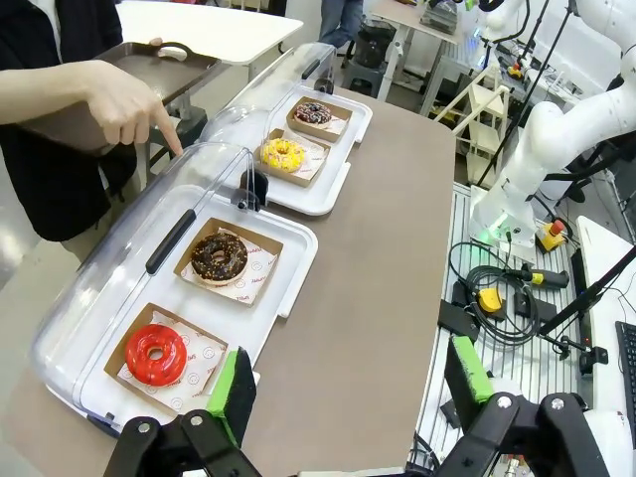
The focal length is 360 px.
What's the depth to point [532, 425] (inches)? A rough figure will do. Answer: It's roughly 3 in from the lens.
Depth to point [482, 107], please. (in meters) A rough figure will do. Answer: Looks like 1.62 m.
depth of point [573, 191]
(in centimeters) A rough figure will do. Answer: About 238 cm.
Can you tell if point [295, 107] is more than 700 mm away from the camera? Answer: Yes.
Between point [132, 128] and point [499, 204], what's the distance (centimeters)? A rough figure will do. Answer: Close to 89 cm.
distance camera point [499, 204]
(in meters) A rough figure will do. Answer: I'd estimate 0.90 m.
